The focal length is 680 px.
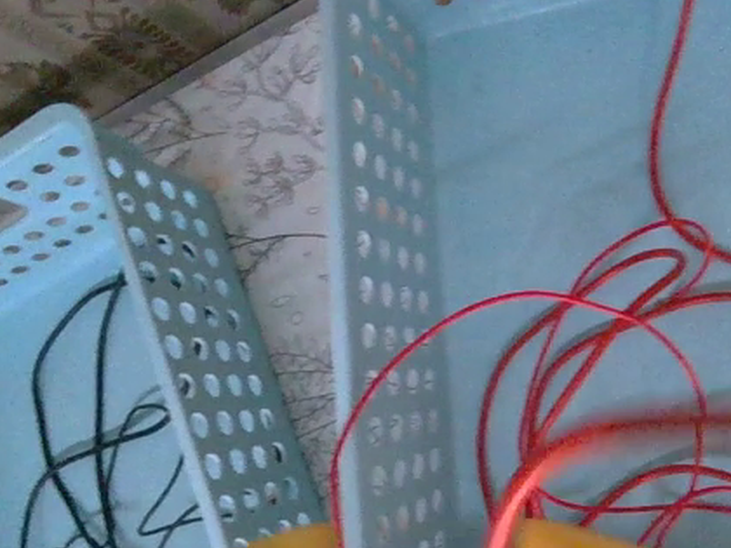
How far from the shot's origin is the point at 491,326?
0.27m

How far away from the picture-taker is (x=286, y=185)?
31.7 cm

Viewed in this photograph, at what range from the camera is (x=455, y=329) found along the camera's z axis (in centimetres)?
27.1

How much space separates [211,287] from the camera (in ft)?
0.94

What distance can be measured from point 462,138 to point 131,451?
21.2cm

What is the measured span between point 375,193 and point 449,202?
2.16 inches

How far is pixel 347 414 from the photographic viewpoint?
201 mm

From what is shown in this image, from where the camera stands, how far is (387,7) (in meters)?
0.25

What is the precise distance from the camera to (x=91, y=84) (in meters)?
0.37

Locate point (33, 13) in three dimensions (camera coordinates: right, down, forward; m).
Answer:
(-0.148, -0.117, 0.318)

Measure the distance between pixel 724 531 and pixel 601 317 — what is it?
0.281 ft

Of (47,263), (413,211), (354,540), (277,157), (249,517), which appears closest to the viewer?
(354,540)

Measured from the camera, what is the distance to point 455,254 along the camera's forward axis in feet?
0.90

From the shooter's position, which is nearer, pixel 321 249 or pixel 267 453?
pixel 267 453

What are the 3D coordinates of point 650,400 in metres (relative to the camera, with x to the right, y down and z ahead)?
(0.104, 0.046, 0.238)

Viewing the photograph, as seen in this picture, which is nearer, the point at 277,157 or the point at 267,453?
the point at 267,453

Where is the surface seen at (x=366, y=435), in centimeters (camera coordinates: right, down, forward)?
(0.0, 4.9, 20.6)

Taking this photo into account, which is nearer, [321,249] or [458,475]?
[458,475]

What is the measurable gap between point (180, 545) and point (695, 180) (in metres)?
0.27

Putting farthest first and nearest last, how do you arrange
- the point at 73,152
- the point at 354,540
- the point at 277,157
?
the point at 277,157 > the point at 73,152 > the point at 354,540

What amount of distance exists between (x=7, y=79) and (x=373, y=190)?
227 mm

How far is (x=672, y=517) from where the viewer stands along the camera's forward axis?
8.95 inches

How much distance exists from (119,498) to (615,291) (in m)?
0.25
